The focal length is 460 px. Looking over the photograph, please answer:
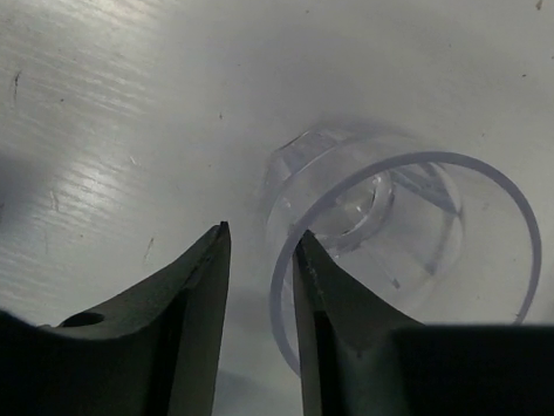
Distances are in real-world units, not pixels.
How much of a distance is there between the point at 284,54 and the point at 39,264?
143mm

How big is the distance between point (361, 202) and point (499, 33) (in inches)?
3.93

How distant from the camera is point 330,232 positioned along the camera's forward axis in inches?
8.87

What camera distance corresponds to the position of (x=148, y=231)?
0.21 m

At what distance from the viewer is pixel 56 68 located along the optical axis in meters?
0.18

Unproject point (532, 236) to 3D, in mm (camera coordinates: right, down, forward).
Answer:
(138, 15, 247)

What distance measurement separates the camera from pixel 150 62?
0.18 meters

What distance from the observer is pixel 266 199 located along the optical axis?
214 mm

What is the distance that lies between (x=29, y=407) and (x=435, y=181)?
0.694 ft

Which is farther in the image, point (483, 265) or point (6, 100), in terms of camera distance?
point (483, 265)

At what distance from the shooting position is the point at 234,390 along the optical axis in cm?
25.0

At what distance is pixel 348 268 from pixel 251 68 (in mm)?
110

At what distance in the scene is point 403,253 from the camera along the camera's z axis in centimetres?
23.6

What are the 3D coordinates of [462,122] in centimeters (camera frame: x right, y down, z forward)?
(8.8, -4.1, 21.6)

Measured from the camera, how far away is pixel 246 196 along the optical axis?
0.694ft

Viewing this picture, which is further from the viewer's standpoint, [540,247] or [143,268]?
[540,247]

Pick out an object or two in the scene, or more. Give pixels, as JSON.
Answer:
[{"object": "clear glass", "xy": [409, 238]}]

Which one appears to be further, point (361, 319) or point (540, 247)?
point (540, 247)
